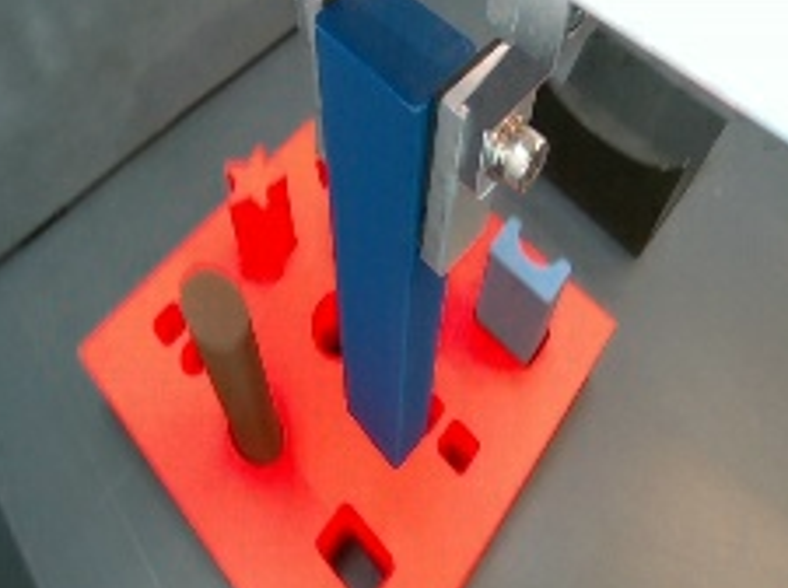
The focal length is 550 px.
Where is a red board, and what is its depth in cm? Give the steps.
Position in the image: (274, 530)
Opposite edges: (125, 302), (496, 528)
Size in the image = √((496 - 125)² + (528 - 302)²) = 434 px
True size ≈ 24.0 cm
Distance from the camera = focal length · true size / size in the image = 550 · 24.0 / 434 = 30.4 cm
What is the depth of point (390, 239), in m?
0.151
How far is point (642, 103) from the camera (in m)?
0.445
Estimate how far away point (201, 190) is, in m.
0.443
